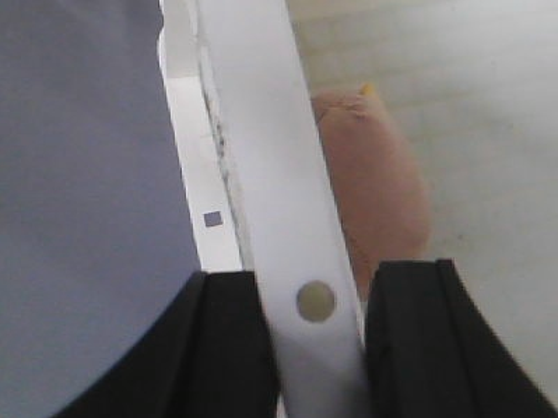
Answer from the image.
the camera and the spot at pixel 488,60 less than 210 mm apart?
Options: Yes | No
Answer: No
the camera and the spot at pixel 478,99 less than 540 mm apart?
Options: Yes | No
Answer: Yes
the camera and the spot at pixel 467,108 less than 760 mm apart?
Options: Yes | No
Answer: Yes
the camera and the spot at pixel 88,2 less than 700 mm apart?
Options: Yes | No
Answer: No
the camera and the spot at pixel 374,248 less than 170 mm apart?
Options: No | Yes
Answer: No
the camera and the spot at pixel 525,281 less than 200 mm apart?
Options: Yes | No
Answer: No
